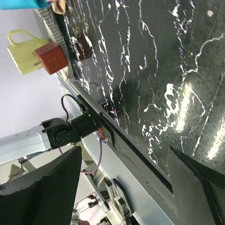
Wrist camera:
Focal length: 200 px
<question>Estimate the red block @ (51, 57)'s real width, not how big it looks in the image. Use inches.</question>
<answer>About 2.4 inches, judging by the image.</answer>
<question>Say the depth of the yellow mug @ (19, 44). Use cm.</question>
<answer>The depth is 53.1 centimetres.</answer>
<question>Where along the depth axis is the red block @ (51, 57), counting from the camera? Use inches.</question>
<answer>The depth is 19.2 inches.</answer>
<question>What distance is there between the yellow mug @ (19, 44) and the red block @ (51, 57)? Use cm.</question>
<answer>approx 12.3 centimetres</answer>
